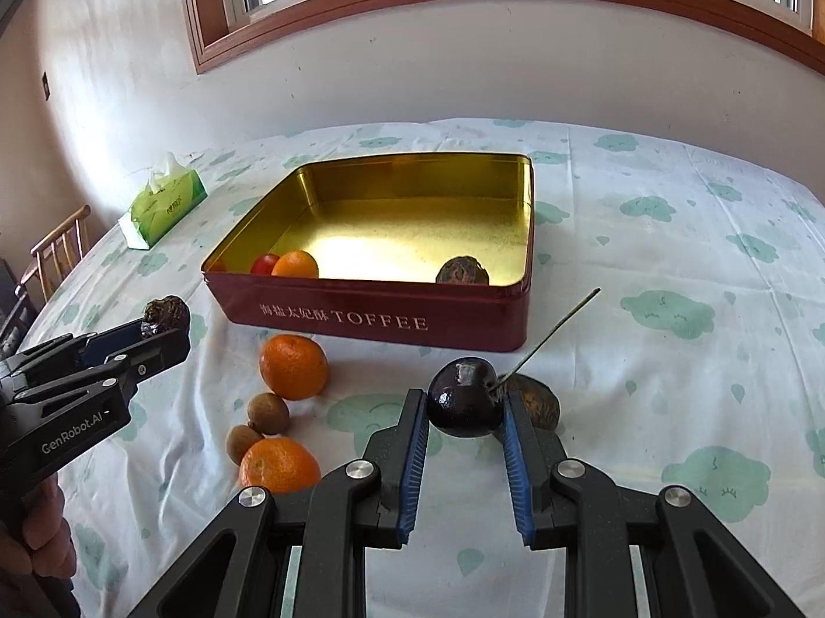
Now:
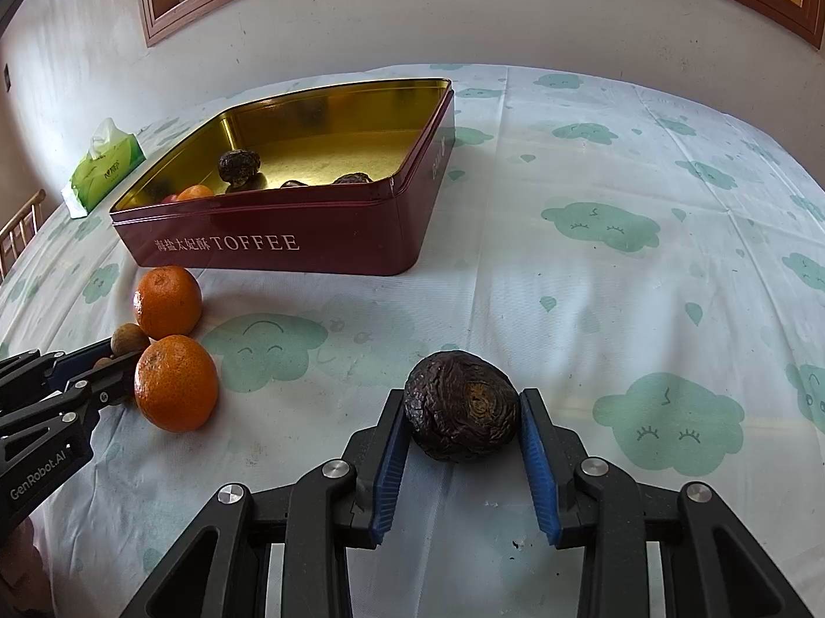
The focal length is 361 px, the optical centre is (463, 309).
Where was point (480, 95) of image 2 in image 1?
[548, 161]
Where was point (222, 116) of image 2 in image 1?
[299, 170]
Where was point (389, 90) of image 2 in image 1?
[473, 163]
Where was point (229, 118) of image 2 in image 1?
[305, 173]
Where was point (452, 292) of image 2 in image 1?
[556, 377]
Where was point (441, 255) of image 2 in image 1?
[543, 341]
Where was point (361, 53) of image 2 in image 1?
[419, 98]
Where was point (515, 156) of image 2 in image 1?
[592, 237]
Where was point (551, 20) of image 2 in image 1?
[604, 73]
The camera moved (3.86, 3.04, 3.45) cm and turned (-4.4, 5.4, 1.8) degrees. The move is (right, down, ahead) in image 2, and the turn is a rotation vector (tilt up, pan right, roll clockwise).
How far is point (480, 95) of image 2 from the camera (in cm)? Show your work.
Same point in image 1: (548, 161)
Lens distortion: too large to triangulate
Depth: about 35.3 cm
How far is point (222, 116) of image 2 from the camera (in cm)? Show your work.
Same point in image 1: (299, 170)
Lens distortion: too large to triangulate
Depth: about 25.8 cm
